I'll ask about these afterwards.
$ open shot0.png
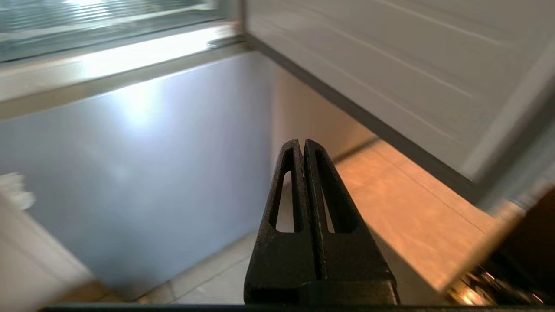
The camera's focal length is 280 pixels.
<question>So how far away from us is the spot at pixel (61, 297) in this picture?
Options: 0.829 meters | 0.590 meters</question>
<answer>0.829 meters</answer>
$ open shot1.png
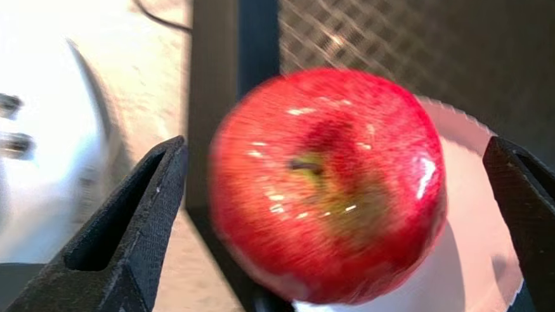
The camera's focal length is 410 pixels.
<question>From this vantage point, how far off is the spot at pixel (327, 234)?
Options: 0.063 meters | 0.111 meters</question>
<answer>0.111 meters</answer>
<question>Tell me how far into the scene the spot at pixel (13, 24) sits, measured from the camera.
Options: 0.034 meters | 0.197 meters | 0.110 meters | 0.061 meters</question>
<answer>0.197 meters</answer>
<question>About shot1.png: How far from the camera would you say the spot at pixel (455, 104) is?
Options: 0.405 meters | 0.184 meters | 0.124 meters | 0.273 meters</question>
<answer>0.184 meters</answer>
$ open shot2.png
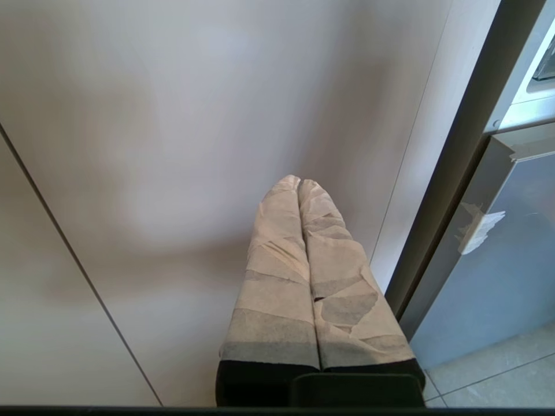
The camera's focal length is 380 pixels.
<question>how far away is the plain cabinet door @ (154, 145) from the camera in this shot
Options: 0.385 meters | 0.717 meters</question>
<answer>0.385 meters</answer>
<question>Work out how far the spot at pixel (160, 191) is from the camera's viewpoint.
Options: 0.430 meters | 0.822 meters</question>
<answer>0.430 meters</answer>
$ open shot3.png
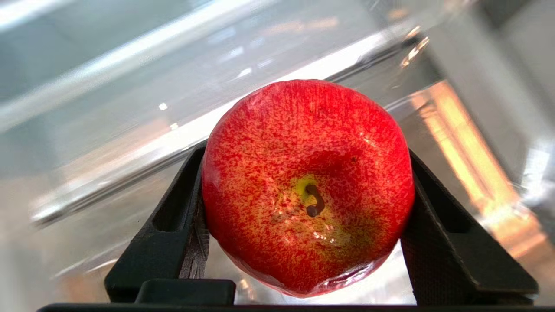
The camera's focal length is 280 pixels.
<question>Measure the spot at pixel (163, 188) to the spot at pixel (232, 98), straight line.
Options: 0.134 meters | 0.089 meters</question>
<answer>0.134 meters</answer>
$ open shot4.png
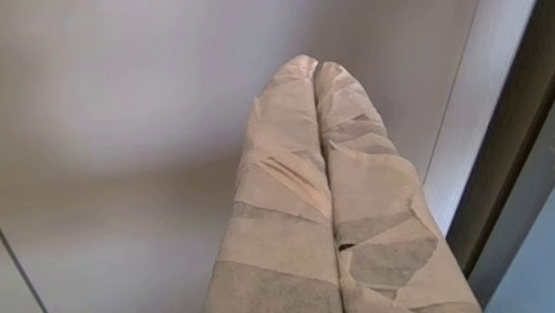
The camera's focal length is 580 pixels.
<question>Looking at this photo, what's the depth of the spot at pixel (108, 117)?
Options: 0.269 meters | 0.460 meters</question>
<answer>0.460 meters</answer>
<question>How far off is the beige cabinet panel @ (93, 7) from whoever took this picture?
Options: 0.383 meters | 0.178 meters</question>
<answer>0.383 meters</answer>
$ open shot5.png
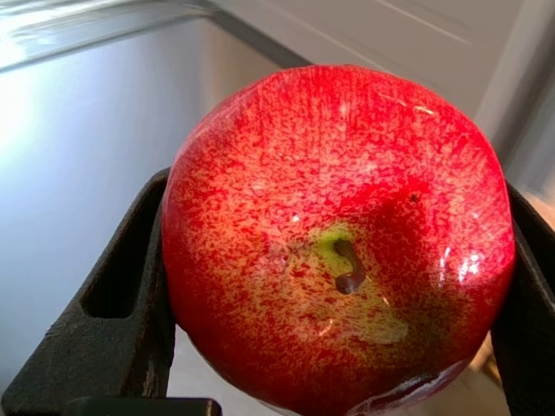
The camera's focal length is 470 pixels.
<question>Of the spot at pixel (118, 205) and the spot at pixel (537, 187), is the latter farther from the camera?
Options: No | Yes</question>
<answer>No</answer>
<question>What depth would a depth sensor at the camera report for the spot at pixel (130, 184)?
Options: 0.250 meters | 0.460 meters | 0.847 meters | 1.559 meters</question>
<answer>0.847 meters</answer>
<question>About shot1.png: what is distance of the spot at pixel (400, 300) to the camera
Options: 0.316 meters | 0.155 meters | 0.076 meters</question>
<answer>0.155 meters</answer>
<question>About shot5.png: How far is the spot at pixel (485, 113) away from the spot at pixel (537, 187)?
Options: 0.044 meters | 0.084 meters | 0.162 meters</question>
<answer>0.084 meters</answer>
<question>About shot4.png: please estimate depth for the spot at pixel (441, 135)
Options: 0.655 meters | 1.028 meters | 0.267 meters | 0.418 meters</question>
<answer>0.655 meters</answer>
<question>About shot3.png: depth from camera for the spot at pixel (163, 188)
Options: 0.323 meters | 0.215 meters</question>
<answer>0.323 meters</answer>
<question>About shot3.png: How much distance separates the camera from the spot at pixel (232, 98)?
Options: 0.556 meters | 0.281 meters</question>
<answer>0.281 meters</answer>
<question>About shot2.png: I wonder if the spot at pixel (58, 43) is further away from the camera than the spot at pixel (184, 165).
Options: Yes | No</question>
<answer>No</answer>
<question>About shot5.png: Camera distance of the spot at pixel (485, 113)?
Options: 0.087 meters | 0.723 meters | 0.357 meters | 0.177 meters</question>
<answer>0.357 meters</answer>
